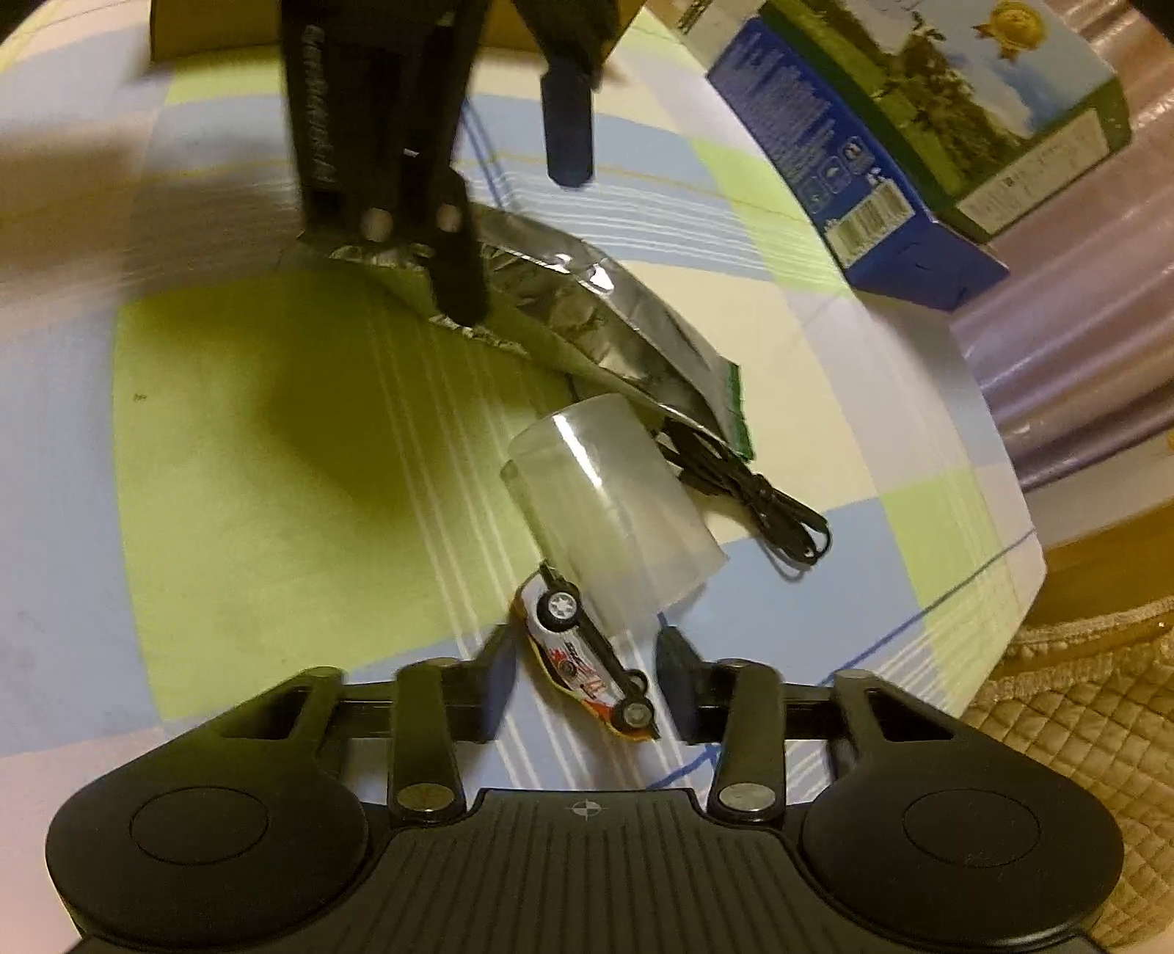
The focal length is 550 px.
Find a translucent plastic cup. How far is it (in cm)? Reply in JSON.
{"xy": [613, 521], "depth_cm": 18.1}
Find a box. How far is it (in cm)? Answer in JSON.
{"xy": [890, 246], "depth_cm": 32.4}
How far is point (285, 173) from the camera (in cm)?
18.5
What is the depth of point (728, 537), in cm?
22.4
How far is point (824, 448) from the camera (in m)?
0.276
